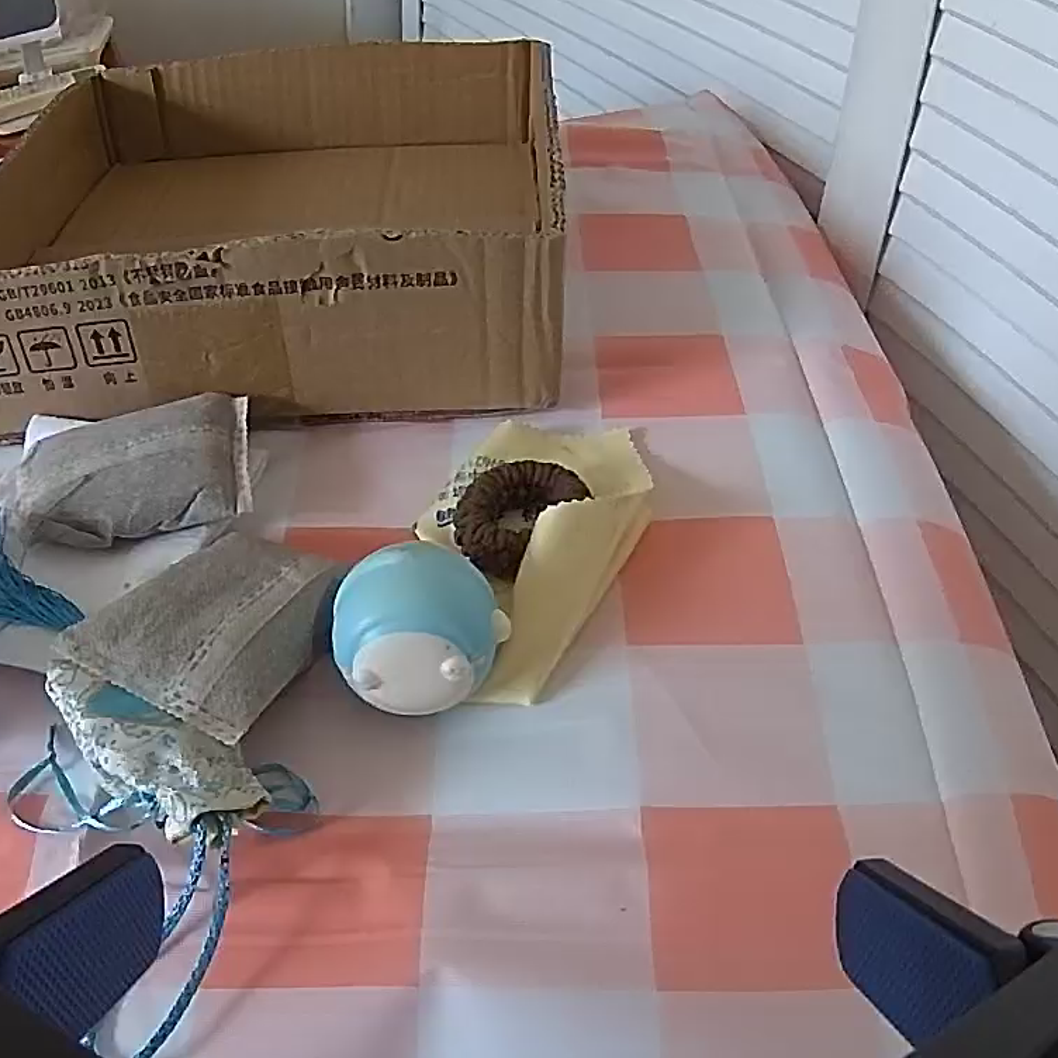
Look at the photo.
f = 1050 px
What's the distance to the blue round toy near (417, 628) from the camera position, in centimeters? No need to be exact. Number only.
28

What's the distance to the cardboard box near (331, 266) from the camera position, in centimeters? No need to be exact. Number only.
34

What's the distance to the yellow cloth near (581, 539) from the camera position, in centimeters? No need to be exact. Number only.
32

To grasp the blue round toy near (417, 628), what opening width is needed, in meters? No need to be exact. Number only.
0.05

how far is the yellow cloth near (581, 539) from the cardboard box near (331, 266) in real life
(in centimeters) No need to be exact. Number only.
13

